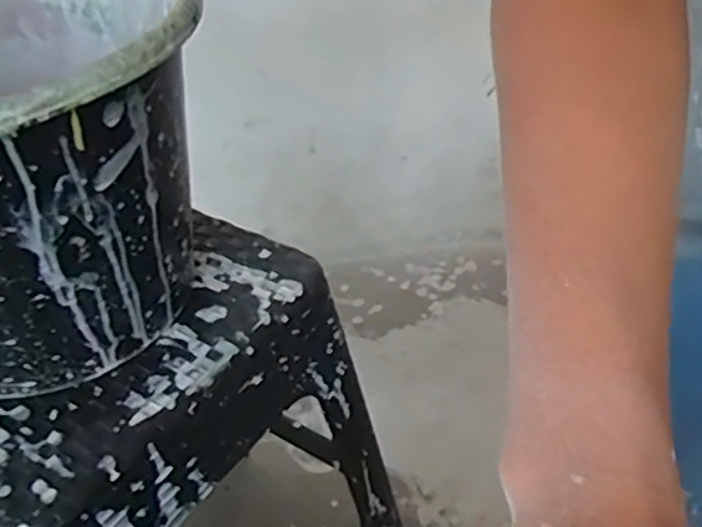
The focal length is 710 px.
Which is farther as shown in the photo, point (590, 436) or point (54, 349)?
point (54, 349)

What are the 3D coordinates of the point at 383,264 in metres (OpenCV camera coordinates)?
(0.056, 0.001, 1.202)

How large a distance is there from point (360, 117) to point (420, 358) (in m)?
0.378

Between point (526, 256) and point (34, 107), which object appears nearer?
point (526, 256)

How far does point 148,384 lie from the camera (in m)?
0.442

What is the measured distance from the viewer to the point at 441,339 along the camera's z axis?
1.114 m

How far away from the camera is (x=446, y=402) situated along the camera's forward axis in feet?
3.446

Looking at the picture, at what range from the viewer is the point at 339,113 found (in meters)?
1.030

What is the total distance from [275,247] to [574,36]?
0.998 ft

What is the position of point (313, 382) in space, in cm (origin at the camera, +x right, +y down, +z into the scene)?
(-2.7, 8.8, 52.6)

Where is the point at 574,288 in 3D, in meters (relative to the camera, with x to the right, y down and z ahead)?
(0.080, 0.009, 0.251)

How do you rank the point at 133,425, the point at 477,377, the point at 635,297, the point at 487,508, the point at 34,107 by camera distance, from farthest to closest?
the point at 477,377 → the point at 487,508 → the point at 133,425 → the point at 34,107 → the point at 635,297

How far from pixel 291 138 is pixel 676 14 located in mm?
734

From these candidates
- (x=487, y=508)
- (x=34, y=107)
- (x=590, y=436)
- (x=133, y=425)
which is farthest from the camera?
(x=487, y=508)

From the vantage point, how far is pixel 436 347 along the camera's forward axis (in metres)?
1.106

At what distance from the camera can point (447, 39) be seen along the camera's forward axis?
109.3cm

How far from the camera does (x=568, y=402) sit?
0.772ft

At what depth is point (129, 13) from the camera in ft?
1.642

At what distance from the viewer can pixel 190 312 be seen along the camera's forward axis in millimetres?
496

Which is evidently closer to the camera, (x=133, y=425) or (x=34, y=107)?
(x=34, y=107)

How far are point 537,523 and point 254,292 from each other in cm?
30.9

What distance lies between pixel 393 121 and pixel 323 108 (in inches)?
5.20

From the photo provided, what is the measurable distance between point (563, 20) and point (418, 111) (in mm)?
838
